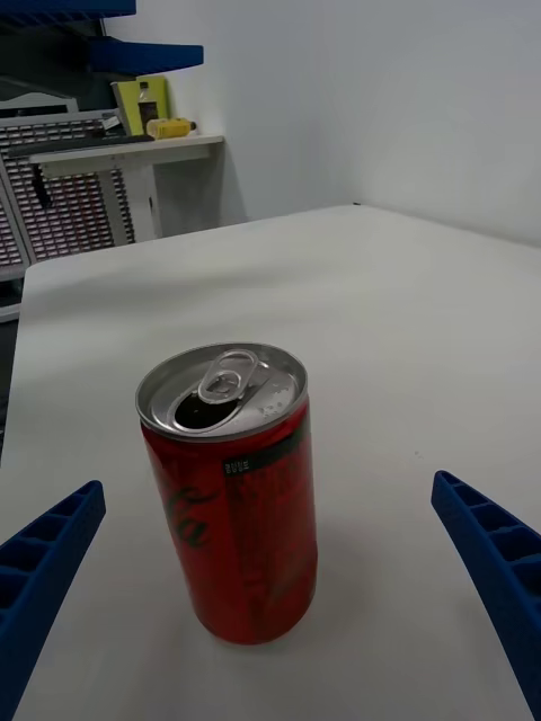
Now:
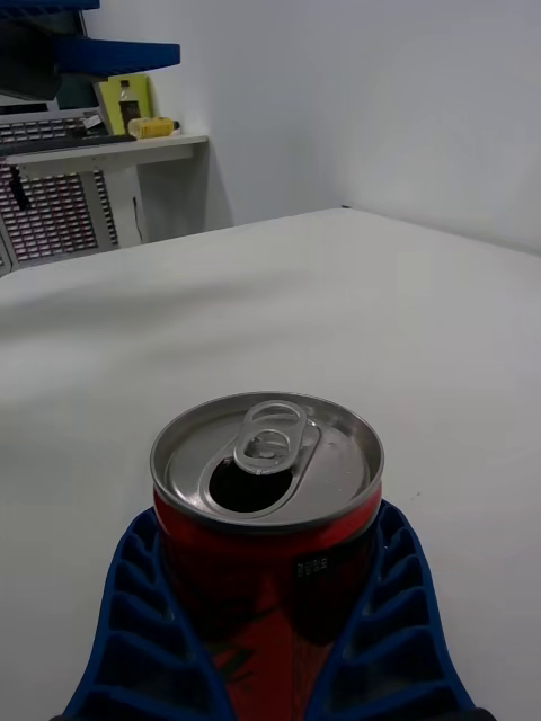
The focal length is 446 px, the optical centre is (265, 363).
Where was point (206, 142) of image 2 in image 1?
[222, 142]
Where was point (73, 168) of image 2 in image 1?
[92, 167]
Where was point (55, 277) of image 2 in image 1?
[79, 267]
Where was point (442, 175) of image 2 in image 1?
[451, 171]
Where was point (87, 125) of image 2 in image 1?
[106, 126]
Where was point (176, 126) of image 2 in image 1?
[193, 127]
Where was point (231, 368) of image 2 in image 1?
hidden
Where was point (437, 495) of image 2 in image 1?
[433, 452]
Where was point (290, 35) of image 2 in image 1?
[305, 37]
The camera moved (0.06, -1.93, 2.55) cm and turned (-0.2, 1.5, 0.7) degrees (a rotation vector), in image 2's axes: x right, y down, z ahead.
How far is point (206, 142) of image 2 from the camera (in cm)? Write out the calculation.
Same point in image 1: (222, 142)
Lens distortion: small
With the camera's turn undone = (222, 142) rotated by (0.2, -1.5, -0.7) degrees = (207, 140)
Disparity in y = 140 - 142 = -2 px, too small to triangulate
Depth by eye ~ 143.3 cm
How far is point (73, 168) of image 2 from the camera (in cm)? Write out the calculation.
Same point in image 1: (92, 167)
Lens distortion: small
With the camera's turn undone = (92, 167) rotated by (0.2, -1.5, -0.7) degrees = (76, 165)
Disparity in x = 76 - 73 = 3 px, too small to triangulate
Depth by eye ~ 131.0 cm
